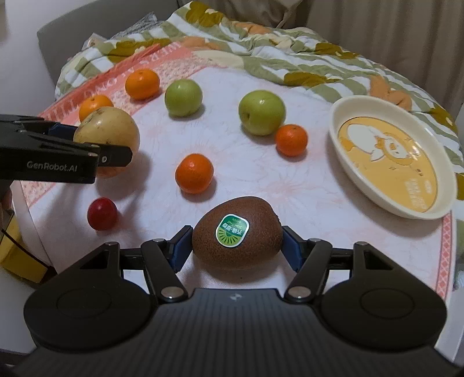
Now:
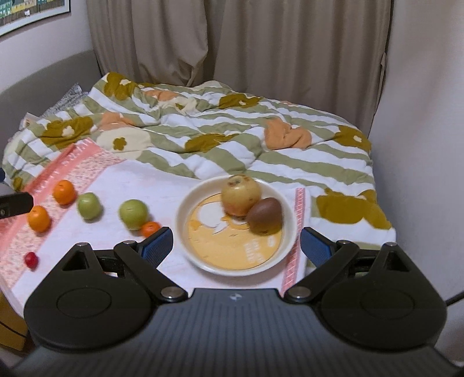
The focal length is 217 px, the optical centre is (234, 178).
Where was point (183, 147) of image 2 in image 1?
[282, 79]
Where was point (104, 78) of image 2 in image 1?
[187, 6]
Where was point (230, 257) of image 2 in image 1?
[393, 194]
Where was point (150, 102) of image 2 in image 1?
[240, 33]
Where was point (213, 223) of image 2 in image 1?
[368, 148]
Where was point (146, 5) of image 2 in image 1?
out of view
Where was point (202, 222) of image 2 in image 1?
[355, 144]
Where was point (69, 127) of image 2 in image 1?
[142, 47]
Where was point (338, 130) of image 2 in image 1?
[433, 106]
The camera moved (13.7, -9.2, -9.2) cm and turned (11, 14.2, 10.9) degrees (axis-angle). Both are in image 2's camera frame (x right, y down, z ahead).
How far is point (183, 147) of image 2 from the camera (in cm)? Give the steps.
Same point in image 1: (282, 79)
Lens distortion: too large to triangulate
Depth by eye: about 84.4 cm
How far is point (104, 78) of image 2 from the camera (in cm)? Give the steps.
Same point in image 1: (187, 6)
Lens distortion: too large to triangulate
Depth by eye: about 107.4 cm
